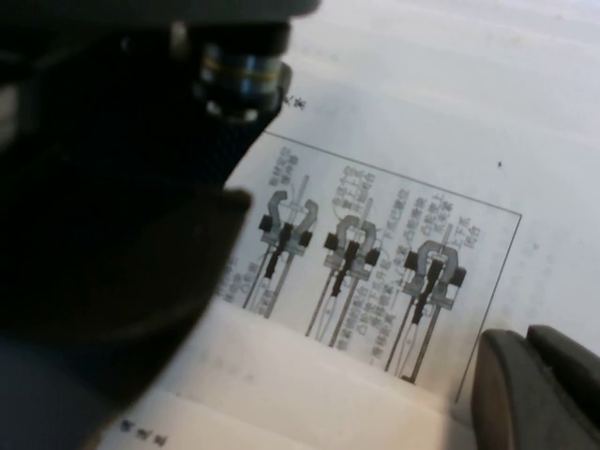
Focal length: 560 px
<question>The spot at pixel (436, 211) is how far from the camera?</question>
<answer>About 14 centimetres</answer>
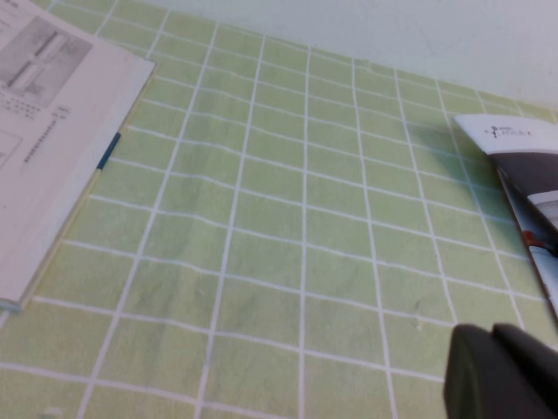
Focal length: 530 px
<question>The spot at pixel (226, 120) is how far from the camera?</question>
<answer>About 42 centimetres</answer>
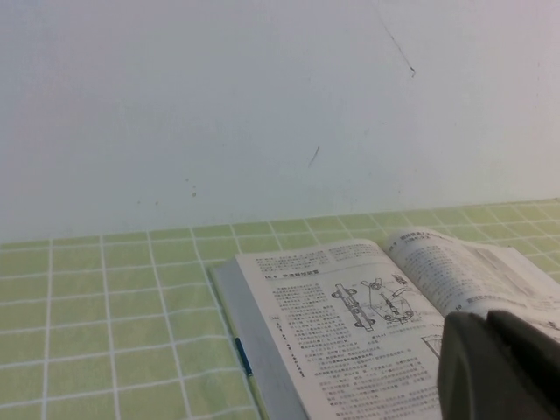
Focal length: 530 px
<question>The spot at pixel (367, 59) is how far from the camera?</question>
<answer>About 60 centimetres</answer>
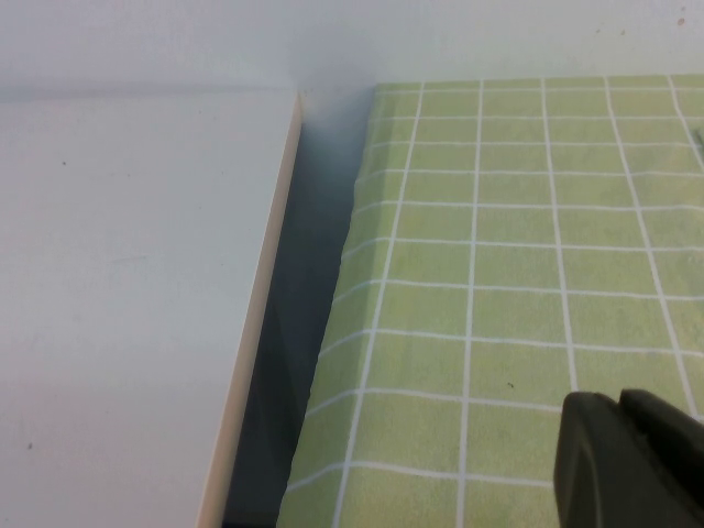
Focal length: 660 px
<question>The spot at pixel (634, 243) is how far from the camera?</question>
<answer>About 38 centimetres</answer>
